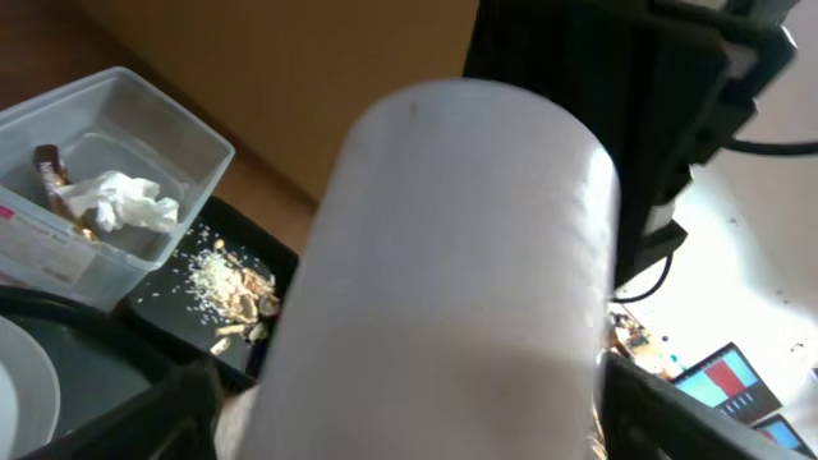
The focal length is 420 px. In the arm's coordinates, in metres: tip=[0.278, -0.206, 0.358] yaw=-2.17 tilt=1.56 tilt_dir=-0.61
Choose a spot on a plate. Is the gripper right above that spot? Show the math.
Plate: pixel (30, 383)
Going straight down, the gripper lands at: (405, 377)
Offset right in the image ≈ -0.088 m
Offset up in the image ≈ 0.177 m
Image right, in the arm's axes = (cos(yaw), sin(yaw)) = (cos(-2.17), sin(-2.17)) = (-0.564, -0.826)
Image up, in the arm's axes = (-sin(yaw), cos(yaw)) = (0.826, -0.564)
Move = offset right × image right + offset up × image up = -0.088 × (-0.564, -0.826) + 0.177 × (0.826, -0.564) = (0.196, -0.027) m
New position = tip + move = (0.278, -0.206) + (0.196, -0.027) = (0.474, -0.233) m
Distance to move = √(0.196² + (-0.027)²) = 0.198 m
Lined up (within 0.02 m)? 0.198 ≥ 0.02, so no
